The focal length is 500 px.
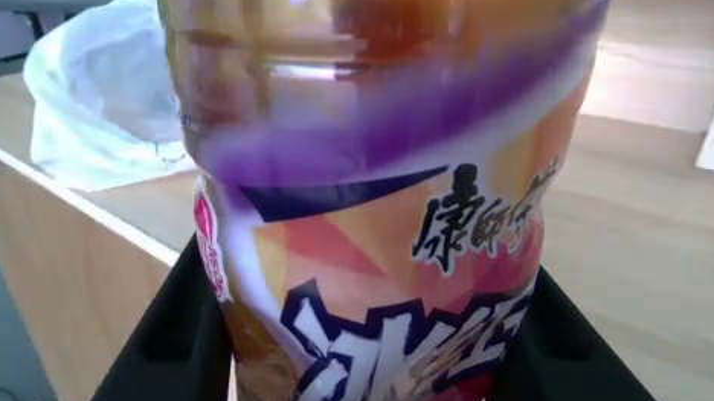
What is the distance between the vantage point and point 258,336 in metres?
0.08

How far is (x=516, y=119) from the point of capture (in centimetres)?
6.5

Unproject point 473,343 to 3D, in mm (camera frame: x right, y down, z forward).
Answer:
(19, 23, 81)

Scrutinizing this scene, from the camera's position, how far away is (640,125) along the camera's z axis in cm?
59.8

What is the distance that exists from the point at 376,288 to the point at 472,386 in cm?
3.1

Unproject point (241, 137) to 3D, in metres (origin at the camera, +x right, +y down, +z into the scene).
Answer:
(-0.015, -0.008, 0.065)

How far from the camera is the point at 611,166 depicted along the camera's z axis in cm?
51.3

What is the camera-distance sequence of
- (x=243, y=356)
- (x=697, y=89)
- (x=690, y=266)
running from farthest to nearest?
(x=697, y=89), (x=690, y=266), (x=243, y=356)

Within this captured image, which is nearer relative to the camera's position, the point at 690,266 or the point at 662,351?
the point at 662,351

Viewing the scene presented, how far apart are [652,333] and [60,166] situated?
0.53 meters

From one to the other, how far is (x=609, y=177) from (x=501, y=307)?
0.47 meters

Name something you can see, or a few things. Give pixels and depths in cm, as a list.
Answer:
- bottle [382, 215]: 6.6 cm

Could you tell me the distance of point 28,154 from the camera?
0.58m

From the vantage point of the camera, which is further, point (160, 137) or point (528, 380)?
point (160, 137)

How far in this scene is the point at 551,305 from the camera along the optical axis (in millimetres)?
95

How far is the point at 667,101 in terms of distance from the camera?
590mm

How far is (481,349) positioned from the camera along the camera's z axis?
83 mm

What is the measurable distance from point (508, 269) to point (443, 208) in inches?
0.70
